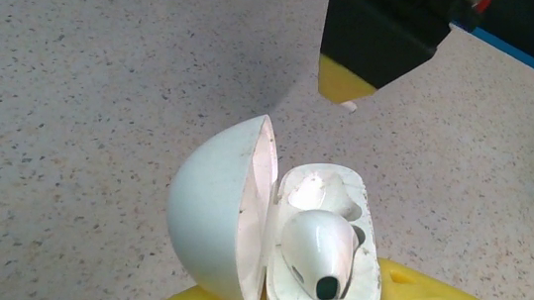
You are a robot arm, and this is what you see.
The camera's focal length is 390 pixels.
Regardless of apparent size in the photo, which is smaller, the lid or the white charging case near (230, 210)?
the lid
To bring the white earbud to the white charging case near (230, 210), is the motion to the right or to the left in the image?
left
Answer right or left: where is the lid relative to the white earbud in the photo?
left
